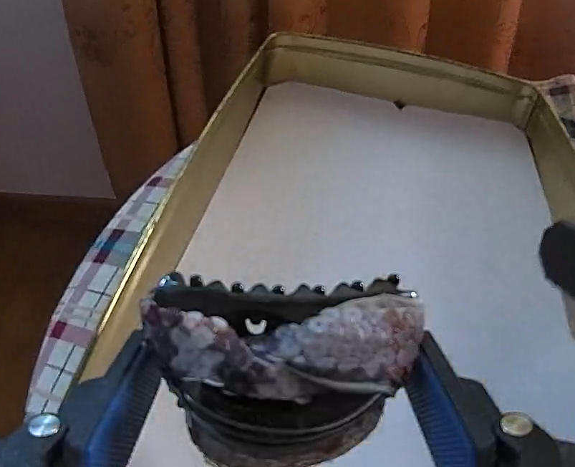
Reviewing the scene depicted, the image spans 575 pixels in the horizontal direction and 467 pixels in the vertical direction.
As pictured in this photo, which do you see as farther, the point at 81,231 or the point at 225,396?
the point at 81,231

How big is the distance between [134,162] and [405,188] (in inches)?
24.17

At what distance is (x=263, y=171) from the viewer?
0.24 meters

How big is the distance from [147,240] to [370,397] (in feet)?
0.31

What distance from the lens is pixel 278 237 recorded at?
212 millimetres

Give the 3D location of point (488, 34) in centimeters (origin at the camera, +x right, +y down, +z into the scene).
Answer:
(29.1, -28.5, 53.6)

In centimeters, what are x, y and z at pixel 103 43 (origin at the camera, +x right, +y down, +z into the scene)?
(-28.1, -29.0, 58.4)

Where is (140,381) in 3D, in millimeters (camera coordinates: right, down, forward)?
(-34, 35, 95)

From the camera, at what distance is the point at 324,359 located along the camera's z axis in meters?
0.09

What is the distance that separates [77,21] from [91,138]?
0.39 m

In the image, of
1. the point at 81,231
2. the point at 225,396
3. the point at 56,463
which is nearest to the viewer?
the point at 56,463

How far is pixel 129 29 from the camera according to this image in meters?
0.56

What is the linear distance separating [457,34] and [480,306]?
533 millimetres

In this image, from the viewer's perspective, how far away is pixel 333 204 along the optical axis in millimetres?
231

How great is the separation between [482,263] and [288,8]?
48.4 centimetres

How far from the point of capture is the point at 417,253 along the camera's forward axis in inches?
8.29

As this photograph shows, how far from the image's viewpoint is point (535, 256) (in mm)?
210

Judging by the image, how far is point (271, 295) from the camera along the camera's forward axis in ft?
0.34

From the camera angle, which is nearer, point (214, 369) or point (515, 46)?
point (214, 369)

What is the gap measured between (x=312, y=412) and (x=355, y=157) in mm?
191

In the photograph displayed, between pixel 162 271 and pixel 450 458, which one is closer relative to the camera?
pixel 450 458

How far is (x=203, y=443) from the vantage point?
92 millimetres

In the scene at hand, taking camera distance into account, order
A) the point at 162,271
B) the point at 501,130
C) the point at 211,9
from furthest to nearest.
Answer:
the point at 211,9, the point at 501,130, the point at 162,271
